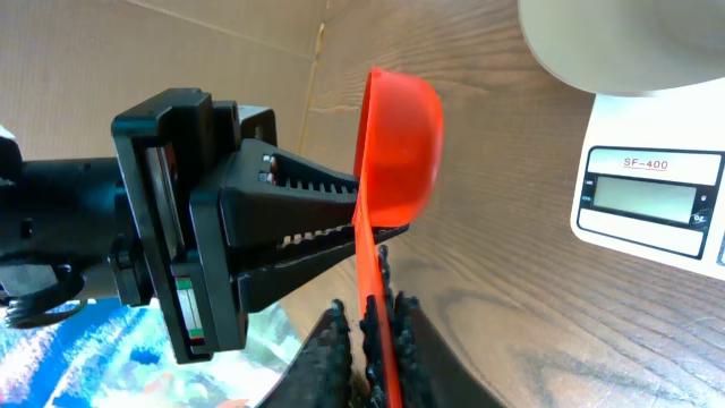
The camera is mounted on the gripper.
Is the spot at pixel x=255, y=322 set back farther from the camera than the spot at pixel x=172, y=96?
Answer:
yes
What's the distance from my viewpoint to the spot at pixel x=215, y=118? [millimetres]
Answer:
150mm
Determine whether the spot at pixel x=698, y=95 is positioned farther from the camera than the spot at pixel x=44, y=258.
Answer:
yes
What is the depth value of the spot at pixel x=641, y=176? [millimetres]
Answer:
210mm
How far back from the lens is the spot at pixel x=246, y=277? [millimetres]
Answer:
132mm
